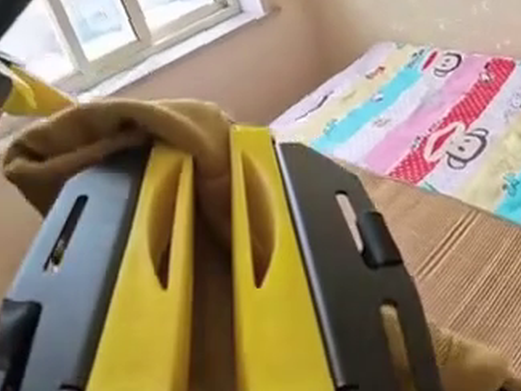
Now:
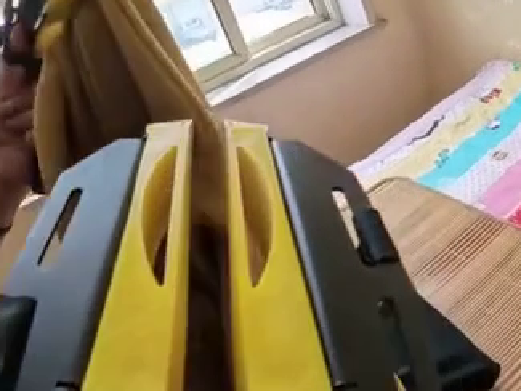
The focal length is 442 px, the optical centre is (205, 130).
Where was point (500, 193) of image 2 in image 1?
[382, 153]
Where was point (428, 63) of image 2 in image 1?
[319, 45]
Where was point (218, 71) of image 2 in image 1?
[120, 58]
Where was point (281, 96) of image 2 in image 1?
[180, 79]
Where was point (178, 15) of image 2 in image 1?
[83, 8]
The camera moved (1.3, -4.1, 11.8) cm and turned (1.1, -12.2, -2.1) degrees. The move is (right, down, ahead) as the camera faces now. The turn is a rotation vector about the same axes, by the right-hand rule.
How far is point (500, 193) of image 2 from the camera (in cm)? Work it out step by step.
Match in image 1: (382, 153)
Lens distortion: too large to triangulate
Depth ≈ 92.7 cm
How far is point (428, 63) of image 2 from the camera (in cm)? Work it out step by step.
Match in image 1: (319, 45)
Lens distortion: too large to triangulate
Depth ≈ 184.1 cm
